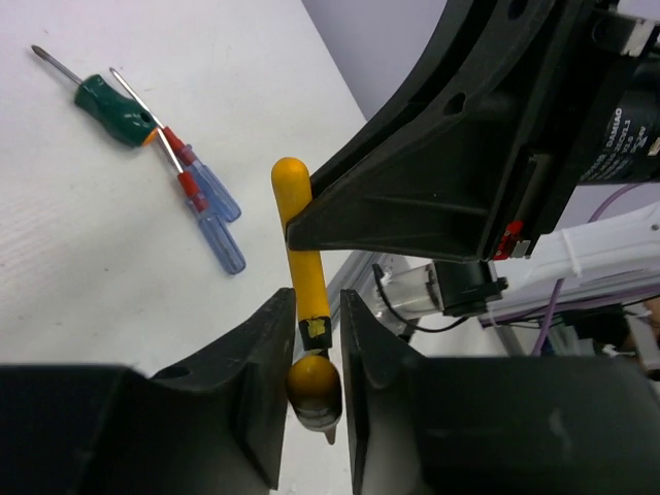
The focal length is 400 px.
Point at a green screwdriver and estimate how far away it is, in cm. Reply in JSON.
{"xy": [120, 113], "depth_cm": 30.6}
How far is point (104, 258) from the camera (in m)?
0.291
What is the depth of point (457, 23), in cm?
14.7
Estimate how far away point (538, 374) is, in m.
0.033
